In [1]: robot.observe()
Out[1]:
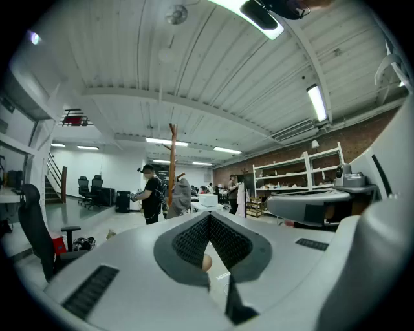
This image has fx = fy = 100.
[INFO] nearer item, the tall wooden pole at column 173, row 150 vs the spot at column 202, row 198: the tall wooden pole at column 173, row 150
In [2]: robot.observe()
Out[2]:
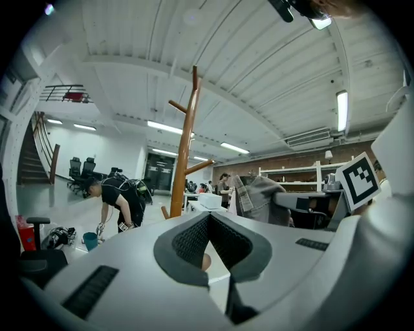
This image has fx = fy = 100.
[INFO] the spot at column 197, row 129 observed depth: 3.02 m
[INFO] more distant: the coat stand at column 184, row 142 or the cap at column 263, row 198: the coat stand
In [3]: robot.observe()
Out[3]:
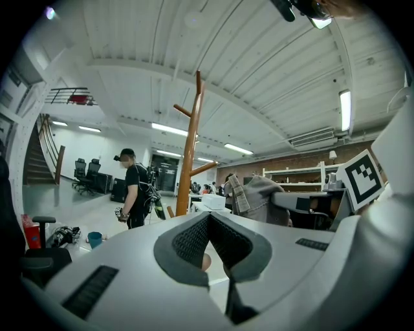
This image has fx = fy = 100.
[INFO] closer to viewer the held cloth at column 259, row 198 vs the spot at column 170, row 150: the held cloth at column 259, row 198
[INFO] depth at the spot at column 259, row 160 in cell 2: 4.01 m
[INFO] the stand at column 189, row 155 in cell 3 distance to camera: 0.29 m
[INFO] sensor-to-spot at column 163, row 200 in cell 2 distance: 4.09 m
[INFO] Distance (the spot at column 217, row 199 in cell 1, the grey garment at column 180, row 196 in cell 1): 1.78 m
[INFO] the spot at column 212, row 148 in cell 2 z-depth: 4.42 m
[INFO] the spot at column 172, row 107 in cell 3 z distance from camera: 2.03 m
